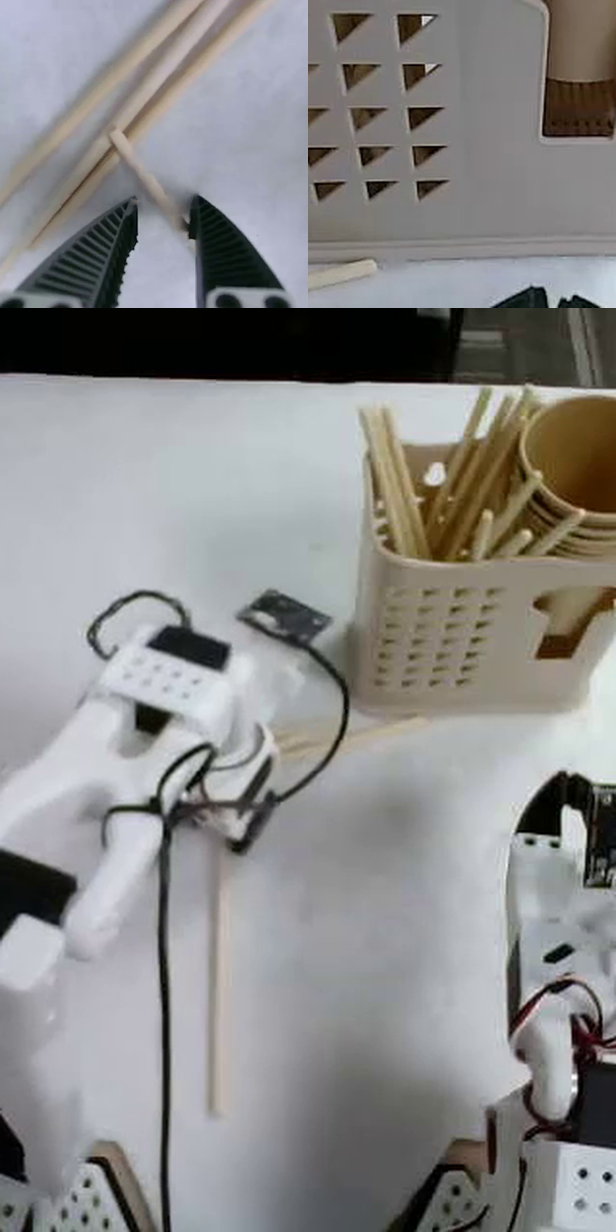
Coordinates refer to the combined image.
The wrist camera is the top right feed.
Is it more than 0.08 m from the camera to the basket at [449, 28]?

Yes

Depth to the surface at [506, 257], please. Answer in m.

0.255 m

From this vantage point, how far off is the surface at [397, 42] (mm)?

192 mm

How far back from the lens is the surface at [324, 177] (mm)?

232 mm

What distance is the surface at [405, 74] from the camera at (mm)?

204 mm

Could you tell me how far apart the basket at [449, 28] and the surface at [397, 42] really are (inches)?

0.6 in

